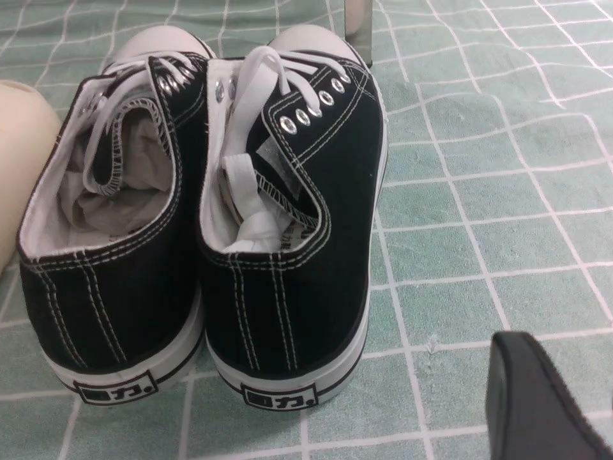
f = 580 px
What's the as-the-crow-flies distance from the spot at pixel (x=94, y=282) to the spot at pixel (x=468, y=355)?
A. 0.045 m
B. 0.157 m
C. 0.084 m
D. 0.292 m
B. 0.157 m
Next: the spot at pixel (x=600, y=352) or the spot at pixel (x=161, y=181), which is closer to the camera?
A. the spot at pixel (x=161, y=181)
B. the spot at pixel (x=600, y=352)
B. the spot at pixel (x=600, y=352)
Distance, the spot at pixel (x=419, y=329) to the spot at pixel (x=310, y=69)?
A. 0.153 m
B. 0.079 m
A. 0.153 m
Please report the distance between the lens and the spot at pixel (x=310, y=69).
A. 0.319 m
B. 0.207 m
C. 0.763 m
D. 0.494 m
A. 0.319 m
